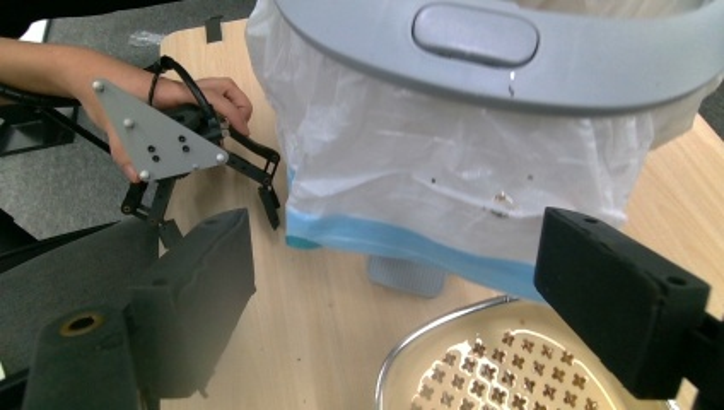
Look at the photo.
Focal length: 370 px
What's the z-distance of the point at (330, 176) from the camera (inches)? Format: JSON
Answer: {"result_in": 6.7}
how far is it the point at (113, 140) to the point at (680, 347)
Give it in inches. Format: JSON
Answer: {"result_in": 13.1}
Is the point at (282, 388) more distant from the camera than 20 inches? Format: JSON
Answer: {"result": false}
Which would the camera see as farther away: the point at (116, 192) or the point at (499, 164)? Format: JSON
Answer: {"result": "point at (116, 192)"}
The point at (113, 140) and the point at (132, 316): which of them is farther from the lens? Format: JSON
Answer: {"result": "point at (113, 140)"}
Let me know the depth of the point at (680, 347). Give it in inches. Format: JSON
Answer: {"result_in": 2.5}
